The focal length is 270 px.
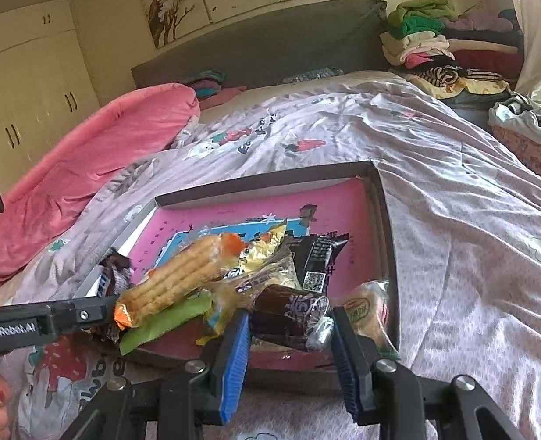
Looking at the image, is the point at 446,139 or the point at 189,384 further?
the point at 446,139

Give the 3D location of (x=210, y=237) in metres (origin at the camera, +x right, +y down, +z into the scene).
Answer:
(-0.039, 0.011, 0.169)

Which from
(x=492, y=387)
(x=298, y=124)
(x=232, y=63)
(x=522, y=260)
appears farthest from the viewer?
(x=232, y=63)

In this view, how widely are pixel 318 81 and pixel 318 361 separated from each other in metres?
1.613

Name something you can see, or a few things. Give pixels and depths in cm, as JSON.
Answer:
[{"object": "dark brown wrapped cake roll", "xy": [290, 309], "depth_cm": 10.8}, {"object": "pink duvet", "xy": [88, 158], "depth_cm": 67.2}, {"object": "pink strawberry-print quilt", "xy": [492, 245], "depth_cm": 15.8}]

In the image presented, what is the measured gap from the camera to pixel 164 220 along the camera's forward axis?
1.165 feet

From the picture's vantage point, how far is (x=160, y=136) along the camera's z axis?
85.1cm

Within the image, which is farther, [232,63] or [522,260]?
[232,63]

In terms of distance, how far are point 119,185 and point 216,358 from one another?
650 millimetres

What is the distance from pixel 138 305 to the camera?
0.147 metres

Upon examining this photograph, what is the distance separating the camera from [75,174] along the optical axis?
24.58 inches

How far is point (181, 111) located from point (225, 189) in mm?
777

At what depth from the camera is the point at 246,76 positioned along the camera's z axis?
1.918 m

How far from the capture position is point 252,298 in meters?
0.146

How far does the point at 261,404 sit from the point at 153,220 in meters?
0.295

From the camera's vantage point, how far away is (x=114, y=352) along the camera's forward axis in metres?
0.186

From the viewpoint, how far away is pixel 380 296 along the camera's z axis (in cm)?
12.8

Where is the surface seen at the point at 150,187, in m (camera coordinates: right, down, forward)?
(-0.228, -0.066, 0.476)
